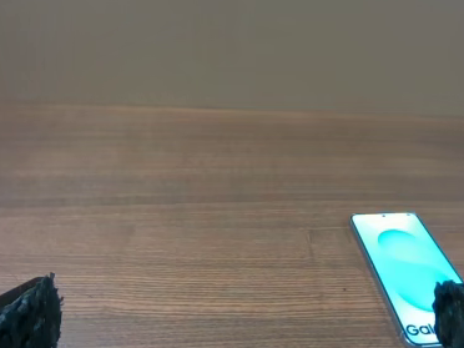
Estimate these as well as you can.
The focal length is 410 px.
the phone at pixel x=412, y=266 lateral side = right
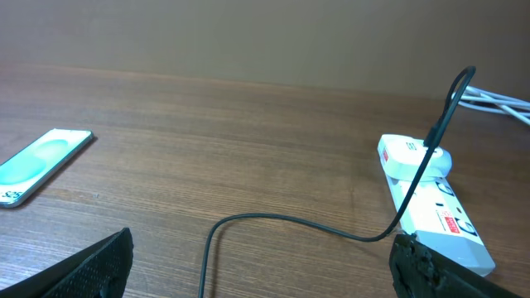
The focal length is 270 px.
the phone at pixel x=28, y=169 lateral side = left
